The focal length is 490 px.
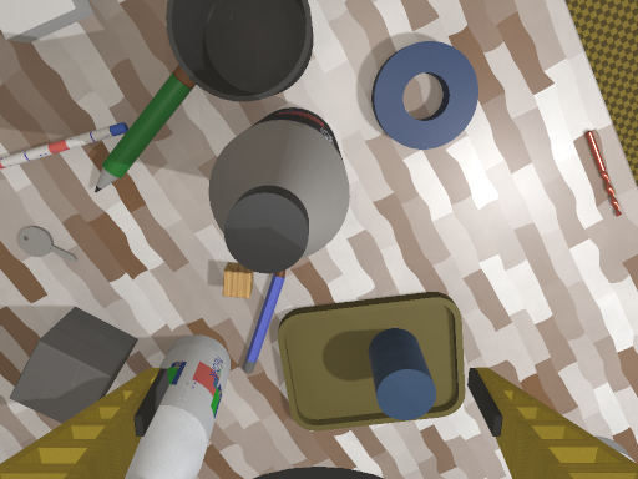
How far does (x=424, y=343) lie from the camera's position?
0.413 meters

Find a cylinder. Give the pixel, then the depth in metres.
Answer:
(400, 374), 0.351 metres

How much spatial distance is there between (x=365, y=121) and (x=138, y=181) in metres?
0.178

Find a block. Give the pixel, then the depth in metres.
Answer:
(237,281), 0.375 metres

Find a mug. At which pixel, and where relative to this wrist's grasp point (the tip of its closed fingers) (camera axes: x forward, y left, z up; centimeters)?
[241, 45], offset (17.8, 5.4, 18.0)

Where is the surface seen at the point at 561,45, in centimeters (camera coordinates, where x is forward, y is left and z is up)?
(34.3, -17.1, 13.6)

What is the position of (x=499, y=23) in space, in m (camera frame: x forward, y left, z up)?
(0.339, -0.125, 0.150)

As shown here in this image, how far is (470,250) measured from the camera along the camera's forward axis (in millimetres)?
390

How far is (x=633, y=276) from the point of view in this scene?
1.304 feet

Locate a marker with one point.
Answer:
[145, 127]

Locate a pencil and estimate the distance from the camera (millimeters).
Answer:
(263, 321), 399 millimeters

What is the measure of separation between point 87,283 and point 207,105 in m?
0.177

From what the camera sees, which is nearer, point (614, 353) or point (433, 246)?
point (433, 246)

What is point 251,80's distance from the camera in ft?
1.136

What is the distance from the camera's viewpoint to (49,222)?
38.2 cm

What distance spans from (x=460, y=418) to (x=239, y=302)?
225 millimetres

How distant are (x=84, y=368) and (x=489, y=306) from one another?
1.048 ft

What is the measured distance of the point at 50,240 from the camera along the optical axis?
383 millimetres

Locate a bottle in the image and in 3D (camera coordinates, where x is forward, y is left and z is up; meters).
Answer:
[274,211], at (0.170, 0.015, 0.010)

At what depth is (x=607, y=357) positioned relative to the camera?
1.380ft

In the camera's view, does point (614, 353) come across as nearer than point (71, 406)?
No

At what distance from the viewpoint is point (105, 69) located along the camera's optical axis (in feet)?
1.140
